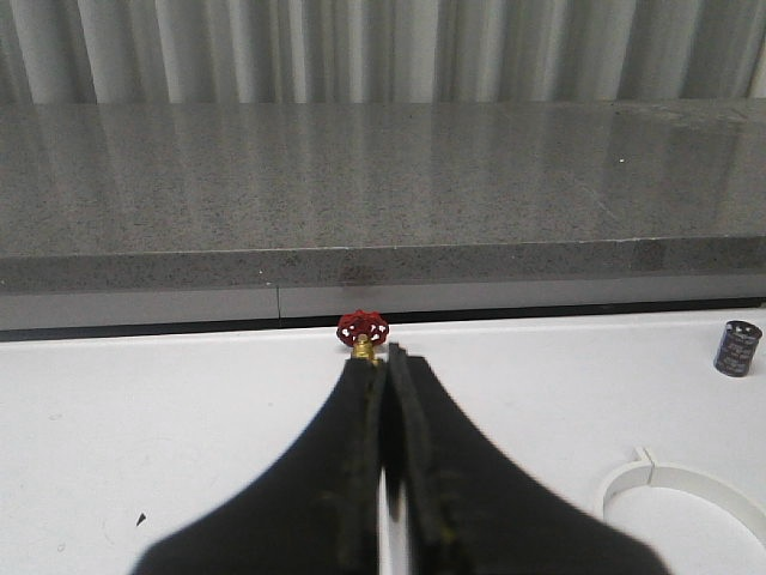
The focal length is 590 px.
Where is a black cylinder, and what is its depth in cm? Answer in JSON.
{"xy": [740, 338], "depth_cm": 53.3}
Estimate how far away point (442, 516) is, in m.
0.07
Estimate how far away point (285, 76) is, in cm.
110.8
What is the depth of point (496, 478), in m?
0.07
